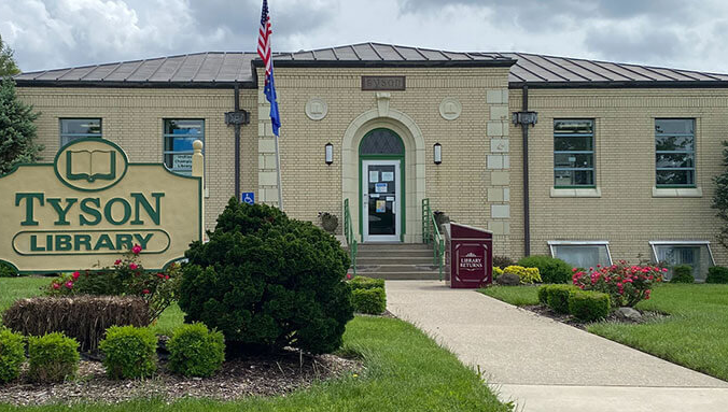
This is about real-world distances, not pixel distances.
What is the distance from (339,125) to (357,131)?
525 millimetres

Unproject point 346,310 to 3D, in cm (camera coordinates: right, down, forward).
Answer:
(-16, 93, 690)

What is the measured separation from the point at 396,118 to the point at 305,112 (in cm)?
245

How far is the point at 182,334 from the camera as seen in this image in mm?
6369

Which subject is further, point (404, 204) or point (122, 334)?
point (404, 204)

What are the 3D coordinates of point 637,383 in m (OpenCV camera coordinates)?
(2.53, 1.65, 7.14)

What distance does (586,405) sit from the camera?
248 inches

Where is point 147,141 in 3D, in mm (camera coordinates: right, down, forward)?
(-5913, -1763, 21009)

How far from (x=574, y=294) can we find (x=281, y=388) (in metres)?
6.53

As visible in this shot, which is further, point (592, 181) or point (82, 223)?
point (592, 181)

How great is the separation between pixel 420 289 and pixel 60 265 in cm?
927

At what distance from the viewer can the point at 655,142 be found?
21.6 metres

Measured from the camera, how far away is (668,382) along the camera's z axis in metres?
7.19

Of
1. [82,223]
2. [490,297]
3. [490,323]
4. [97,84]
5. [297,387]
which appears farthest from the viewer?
[97,84]

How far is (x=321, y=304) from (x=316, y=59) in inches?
572

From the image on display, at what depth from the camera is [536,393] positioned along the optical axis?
21.9ft

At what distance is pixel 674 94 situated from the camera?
71.0ft

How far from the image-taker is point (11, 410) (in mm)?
5295

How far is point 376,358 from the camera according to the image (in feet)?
23.8

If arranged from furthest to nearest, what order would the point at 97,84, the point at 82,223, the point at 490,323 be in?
the point at 97,84 → the point at 490,323 → the point at 82,223

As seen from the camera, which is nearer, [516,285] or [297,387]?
[297,387]

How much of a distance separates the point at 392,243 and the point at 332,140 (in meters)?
3.19

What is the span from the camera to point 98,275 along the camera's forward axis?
797 cm
